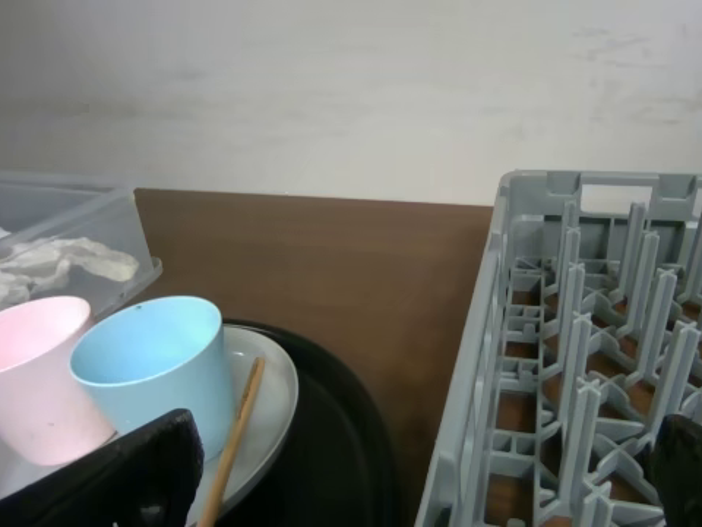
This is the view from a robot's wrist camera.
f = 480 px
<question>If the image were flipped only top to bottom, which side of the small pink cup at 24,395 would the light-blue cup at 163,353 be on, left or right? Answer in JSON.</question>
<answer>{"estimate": "right"}</answer>
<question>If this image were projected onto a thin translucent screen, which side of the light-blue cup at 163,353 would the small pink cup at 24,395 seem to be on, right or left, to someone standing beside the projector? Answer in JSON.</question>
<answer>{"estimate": "left"}</answer>
